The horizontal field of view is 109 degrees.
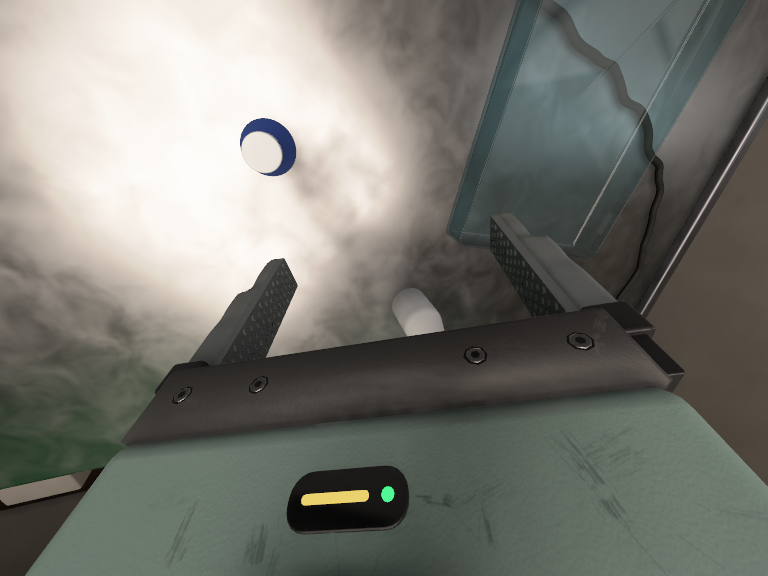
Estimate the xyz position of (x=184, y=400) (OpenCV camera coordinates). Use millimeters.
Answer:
(-48, 27, 67)

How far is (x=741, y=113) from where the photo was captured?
0.455 m

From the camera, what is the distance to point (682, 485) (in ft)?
0.115

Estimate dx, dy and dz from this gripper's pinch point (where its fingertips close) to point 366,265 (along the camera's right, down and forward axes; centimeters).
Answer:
(-2.6, -1.3, 24.1)

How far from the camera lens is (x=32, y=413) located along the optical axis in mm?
357

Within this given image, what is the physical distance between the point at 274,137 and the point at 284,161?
1.36 inches

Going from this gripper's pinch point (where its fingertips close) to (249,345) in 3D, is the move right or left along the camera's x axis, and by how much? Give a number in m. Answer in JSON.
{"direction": "left", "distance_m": 0.055}

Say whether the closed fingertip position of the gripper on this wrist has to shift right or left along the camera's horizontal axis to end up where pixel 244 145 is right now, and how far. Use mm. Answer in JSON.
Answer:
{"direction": "left", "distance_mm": 101}

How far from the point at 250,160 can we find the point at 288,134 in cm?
7.3

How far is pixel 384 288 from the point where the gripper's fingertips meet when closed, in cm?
26.9

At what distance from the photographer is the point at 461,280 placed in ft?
1.491

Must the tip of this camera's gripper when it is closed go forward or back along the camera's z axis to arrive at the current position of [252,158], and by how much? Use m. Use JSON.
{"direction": "forward", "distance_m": 0.050}

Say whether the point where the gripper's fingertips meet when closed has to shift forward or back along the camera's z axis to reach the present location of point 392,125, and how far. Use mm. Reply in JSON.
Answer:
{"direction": "forward", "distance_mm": 166}

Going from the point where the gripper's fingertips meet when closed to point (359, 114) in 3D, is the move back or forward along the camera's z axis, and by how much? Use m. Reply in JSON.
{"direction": "forward", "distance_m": 0.151}

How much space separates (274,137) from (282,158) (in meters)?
0.015

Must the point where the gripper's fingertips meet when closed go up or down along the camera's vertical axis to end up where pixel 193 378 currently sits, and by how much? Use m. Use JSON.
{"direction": "down", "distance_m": 0.043}

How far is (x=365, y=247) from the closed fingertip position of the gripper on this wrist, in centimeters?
23.2

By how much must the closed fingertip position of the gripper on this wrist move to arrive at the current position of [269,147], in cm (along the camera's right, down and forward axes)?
(-8.5, -8.4, 5.0)

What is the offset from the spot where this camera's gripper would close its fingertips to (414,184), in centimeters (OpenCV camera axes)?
(3.9, -11.5, 20.5)

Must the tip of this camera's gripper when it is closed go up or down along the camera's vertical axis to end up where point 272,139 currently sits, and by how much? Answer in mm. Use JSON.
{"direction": "up", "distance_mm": 89}
